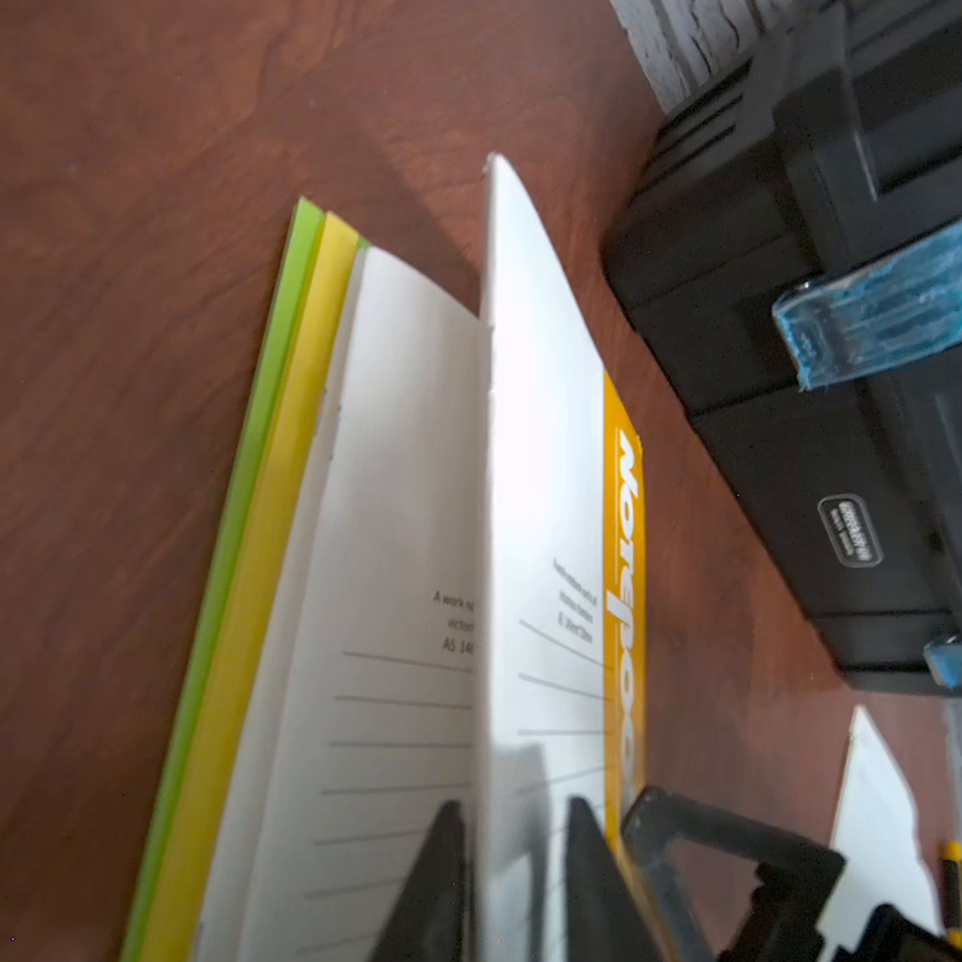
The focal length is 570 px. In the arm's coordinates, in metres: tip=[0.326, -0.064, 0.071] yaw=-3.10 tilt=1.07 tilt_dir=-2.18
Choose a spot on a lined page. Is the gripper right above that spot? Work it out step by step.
Lined page: pixel (377, 725)
Going straight down, the gripper lands at: (508, 816)
Offset right in the picture ≈ -0.001 m
Offset up in the picture ≈ 0.012 m
Picture right, in the arm's axes = (cos(yaw), sin(yaw)) = (cos(-3.10), sin(-3.10)) = (-0.999, -0.042)
Picture up, in the arm's axes = (-sin(yaw), cos(yaw)) = (0.042, -0.999)
Move = offset right × picture right + offset up × picture up = -0.001 × (-0.999, -0.042) + 0.012 × (0.042, -0.999) = (0.002, -0.012) m
Goal = tip + move = (0.326, -0.064) + (0.002, -0.012) = (0.328, -0.076) m
Distance to move = √(0.002² + (-0.012)²) = 0.012 m
Lined up (within 0.02 m)? 0.012 < 0.02, so yes
